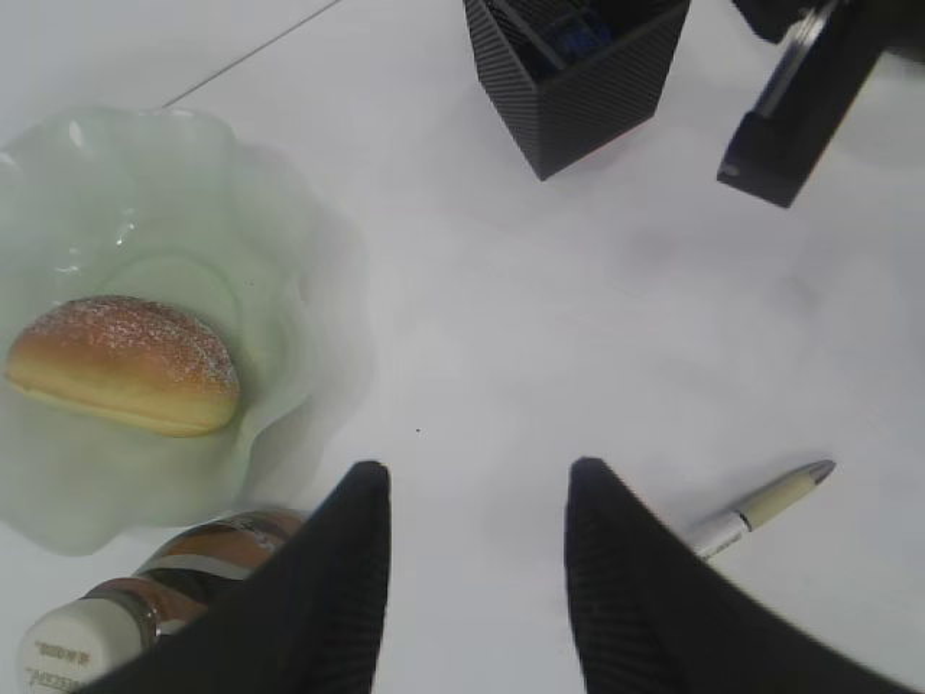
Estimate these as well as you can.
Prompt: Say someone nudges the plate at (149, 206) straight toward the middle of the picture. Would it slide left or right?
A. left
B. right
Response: B

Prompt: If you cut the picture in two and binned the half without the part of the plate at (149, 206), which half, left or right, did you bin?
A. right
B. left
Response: A

